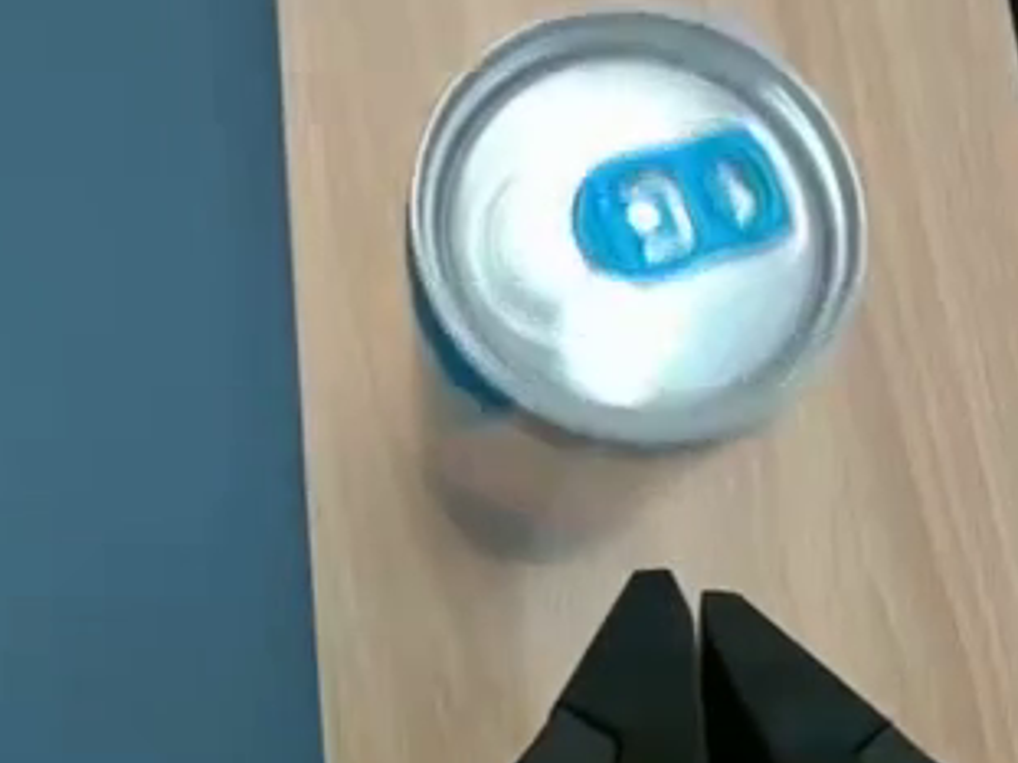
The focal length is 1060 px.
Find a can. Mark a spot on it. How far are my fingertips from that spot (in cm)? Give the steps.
Where the fingertips would meet: at (702, 638), depth ≈ 10.9 cm
Can: at (633, 178), depth ≈ 12.0 cm
Forward = object depth - fingertip depth = 12.0 - 10.9 = 1.1 cm
Right of the fingertips ≈ -0.7 cm
Down from the fingertips ≈ -5.0 cm
Straight-line distance = √(forward² + right² + down²) = √(1.1² + (-0.7)² + (-5.0)²) = 5.2 cm
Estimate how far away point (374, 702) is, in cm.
22.9
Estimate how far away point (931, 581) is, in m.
0.254
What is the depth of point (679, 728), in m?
0.074
